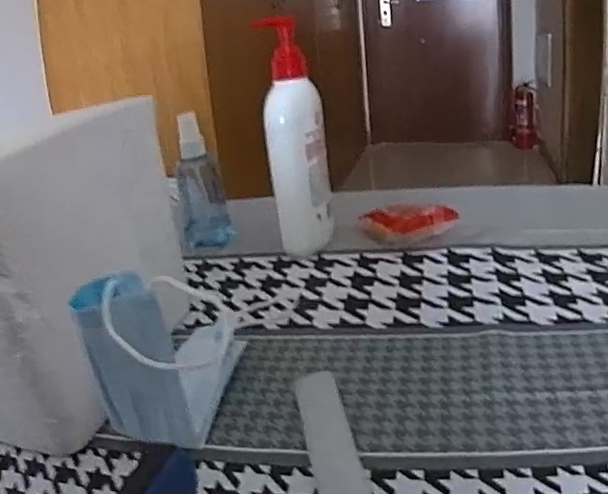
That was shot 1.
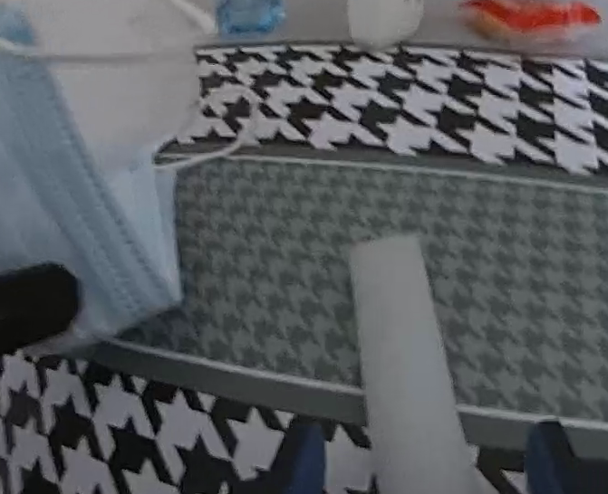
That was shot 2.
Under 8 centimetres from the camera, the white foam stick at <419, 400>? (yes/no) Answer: No.
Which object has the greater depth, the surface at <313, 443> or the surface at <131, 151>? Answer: The surface at <131, 151>.
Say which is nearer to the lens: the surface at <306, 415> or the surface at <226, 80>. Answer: The surface at <306, 415>.
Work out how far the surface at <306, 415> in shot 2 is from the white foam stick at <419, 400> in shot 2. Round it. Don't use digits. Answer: Three centimetres.
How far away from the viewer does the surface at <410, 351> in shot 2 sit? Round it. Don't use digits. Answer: Fourteen centimetres.
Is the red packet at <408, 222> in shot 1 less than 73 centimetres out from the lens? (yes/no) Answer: Yes.
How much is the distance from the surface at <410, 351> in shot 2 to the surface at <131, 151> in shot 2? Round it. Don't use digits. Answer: Sixteen centimetres.
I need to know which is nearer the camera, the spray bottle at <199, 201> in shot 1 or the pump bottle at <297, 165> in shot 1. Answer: The pump bottle.
